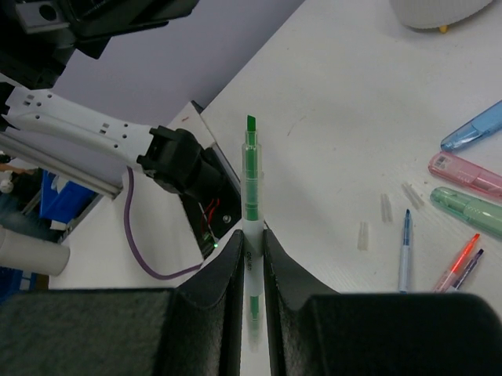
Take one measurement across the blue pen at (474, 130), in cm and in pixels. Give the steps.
Real span ≈ 2.2 cm
Edge pixels: (469, 122), (480, 139)
Apparent span = √((480 - 469)² + (139 - 122)²) = 20 px
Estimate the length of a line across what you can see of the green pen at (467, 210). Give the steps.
Real span ≈ 2.7 cm
Edge pixels: (464, 221), (473, 196)
Apparent span = √((473 - 464)² + (221 - 196)²) = 27 px
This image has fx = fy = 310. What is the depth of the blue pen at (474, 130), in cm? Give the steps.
Depth = focal length · real span / apparent span = 310 · 2.2 / 20 = 34.1 cm
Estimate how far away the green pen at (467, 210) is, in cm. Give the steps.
Depth = focal length · real span / apparent span = 310 · 2.7 / 27 = 31.0 cm
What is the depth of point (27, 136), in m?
0.624
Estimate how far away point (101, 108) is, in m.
0.673
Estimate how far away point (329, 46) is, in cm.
54.2
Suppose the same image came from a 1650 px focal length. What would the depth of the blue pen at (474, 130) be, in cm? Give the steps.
Depth = focal length · real span / apparent span = 1650 · 2.2 / 20 = 181.5 cm
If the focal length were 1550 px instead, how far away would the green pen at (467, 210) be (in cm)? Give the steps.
Depth = focal length · real span / apparent span = 1550 · 2.7 / 27 = 155.0 cm
